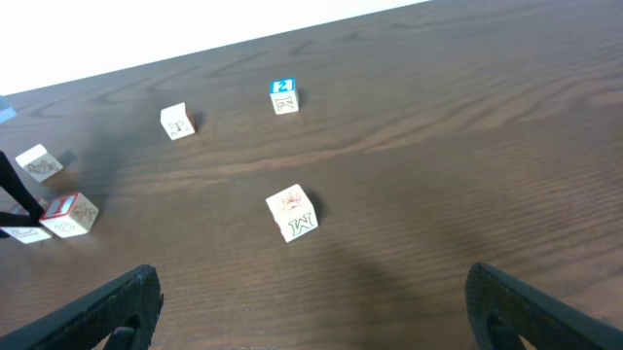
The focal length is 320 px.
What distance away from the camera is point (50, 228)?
316 millimetres

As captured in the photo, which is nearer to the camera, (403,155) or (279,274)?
(279,274)

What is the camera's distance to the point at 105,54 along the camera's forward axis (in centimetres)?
56.8

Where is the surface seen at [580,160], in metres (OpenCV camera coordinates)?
(0.235, -0.011, 0.270)

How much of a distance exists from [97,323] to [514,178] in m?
0.30

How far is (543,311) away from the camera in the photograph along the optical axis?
0.210ft

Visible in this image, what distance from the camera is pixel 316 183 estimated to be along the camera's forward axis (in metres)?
0.30

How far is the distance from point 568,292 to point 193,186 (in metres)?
0.32

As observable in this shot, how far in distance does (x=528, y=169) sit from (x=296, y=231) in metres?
0.21

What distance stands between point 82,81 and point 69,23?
9.4cm

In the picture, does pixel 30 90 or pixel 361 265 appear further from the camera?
pixel 30 90

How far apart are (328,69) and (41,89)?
53.2 centimetres

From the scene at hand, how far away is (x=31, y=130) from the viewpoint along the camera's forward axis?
1.535 feet

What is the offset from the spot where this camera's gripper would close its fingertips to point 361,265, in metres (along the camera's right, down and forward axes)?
(0.040, 0.035, 0.143)

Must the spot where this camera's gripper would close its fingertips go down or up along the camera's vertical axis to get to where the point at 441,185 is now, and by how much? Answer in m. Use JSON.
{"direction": "up", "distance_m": 0.025}

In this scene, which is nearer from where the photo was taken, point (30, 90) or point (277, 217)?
point (277, 217)

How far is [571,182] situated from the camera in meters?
0.26

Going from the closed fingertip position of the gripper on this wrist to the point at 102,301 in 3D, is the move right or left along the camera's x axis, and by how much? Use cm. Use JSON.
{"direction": "left", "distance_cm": 4.9}

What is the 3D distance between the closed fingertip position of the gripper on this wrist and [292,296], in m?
0.15

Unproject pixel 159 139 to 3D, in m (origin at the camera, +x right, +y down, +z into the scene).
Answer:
(-0.188, -0.043, 0.396)

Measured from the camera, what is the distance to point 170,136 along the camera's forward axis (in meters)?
0.39

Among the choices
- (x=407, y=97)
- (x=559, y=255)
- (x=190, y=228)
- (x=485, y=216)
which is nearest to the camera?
(x=559, y=255)

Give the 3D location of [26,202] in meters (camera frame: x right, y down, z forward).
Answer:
(-0.258, 0.027, 0.287)

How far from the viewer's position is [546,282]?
0.683ft

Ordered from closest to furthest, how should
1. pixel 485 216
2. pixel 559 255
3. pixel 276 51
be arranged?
pixel 559 255
pixel 485 216
pixel 276 51

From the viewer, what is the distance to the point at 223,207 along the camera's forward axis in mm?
300

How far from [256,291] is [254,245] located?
0.133 ft
